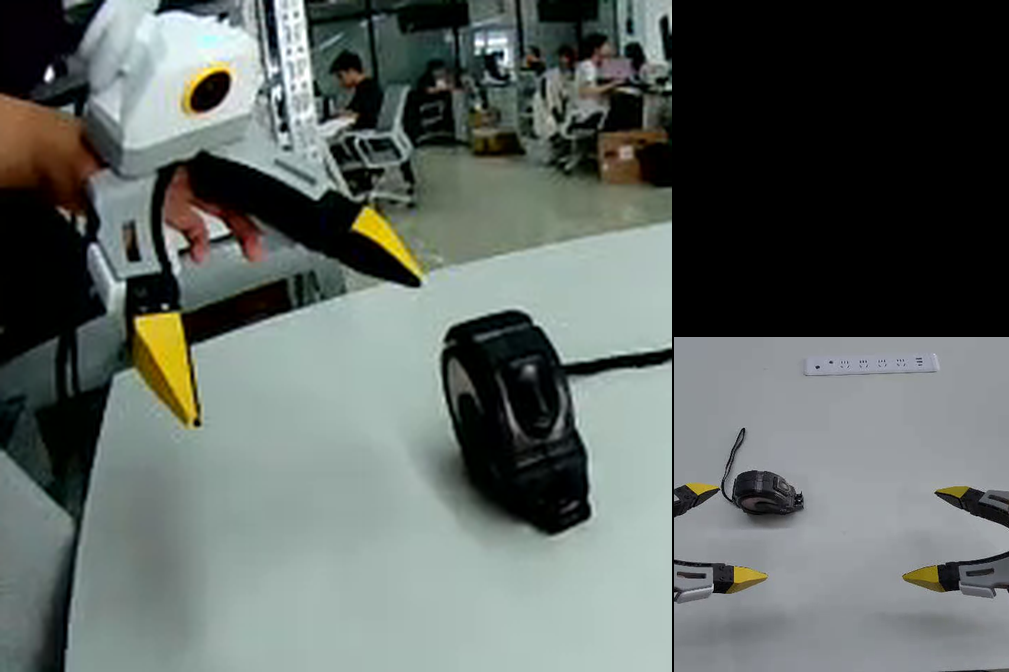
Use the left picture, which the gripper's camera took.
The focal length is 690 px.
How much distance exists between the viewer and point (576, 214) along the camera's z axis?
12.734ft

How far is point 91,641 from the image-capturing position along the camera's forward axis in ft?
1.015

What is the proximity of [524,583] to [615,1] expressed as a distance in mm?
6616

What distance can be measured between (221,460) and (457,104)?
20.287 feet

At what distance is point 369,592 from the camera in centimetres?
29.3

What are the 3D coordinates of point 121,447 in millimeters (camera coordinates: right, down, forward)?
(-169, 76, 507)

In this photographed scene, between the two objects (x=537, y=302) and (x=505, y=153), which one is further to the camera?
(x=505, y=153)

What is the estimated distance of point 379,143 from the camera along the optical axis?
15.982 ft

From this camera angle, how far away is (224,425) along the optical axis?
494 mm

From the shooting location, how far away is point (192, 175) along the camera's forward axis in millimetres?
343

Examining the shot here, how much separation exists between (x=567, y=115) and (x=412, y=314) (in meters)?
5.181

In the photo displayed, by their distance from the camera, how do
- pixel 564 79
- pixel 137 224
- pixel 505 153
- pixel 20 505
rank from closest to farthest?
pixel 137 224, pixel 20 505, pixel 564 79, pixel 505 153

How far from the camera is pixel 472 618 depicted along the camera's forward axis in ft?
0.857

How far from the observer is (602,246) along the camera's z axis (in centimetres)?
69.5

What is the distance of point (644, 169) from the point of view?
4.503 meters

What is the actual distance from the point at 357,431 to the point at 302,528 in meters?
0.098

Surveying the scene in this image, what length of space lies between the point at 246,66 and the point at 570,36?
6.459 metres

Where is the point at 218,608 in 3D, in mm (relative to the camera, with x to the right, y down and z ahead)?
(-63, 125, 309)

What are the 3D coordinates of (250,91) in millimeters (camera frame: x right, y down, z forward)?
(-49, -119, 323)

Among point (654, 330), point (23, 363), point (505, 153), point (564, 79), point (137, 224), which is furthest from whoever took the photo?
point (505, 153)

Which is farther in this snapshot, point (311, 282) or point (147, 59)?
point (311, 282)

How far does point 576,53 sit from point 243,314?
17.957 feet

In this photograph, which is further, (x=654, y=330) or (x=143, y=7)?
(x=654, y=330)
